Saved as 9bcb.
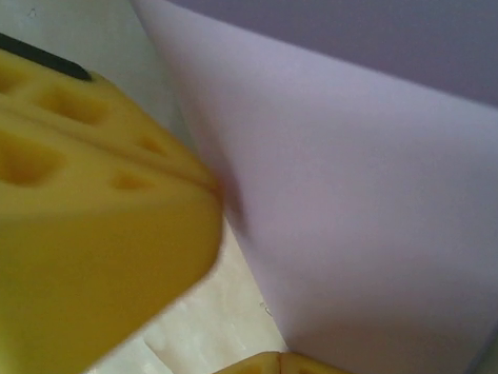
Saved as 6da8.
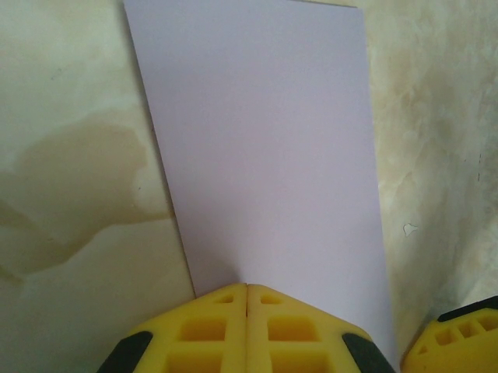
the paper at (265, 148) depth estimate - 98 mm.
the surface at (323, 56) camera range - 112 mm.
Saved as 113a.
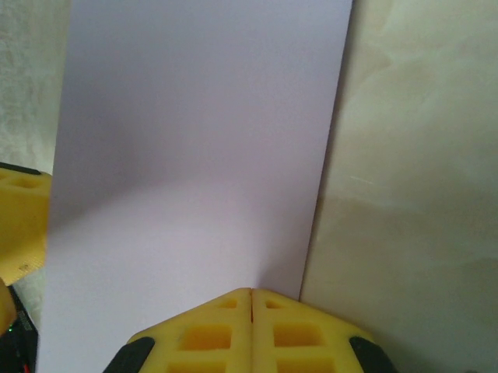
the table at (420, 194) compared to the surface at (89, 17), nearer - The table at (420, 194).
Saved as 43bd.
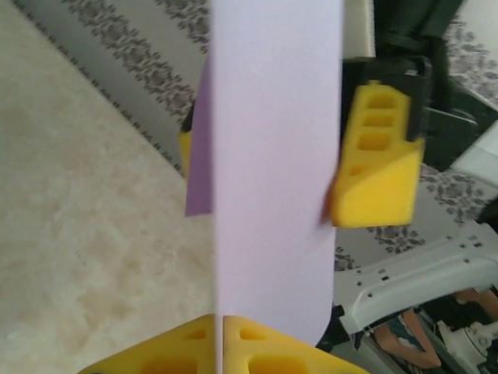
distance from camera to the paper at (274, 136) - 111 mm.
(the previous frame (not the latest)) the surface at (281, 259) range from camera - 86 mm.
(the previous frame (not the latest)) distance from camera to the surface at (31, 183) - 124 mm.
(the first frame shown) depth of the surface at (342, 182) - 56 mm.
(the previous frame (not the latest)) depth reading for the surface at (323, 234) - 76 mm.
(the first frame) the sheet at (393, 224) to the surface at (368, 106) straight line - 17 mm.
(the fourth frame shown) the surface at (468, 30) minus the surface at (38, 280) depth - 294 mm.
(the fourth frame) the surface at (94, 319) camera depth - 374 mm.
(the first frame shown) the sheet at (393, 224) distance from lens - 55 mm.
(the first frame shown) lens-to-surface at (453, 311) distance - 56 mm.
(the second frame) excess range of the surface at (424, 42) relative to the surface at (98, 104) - 93 mm.
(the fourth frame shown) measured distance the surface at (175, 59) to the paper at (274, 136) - 667 mm.
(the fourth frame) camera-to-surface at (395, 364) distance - 894 mm.
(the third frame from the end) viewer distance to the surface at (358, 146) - 129 mm.
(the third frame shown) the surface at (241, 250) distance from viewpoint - 94 mm.
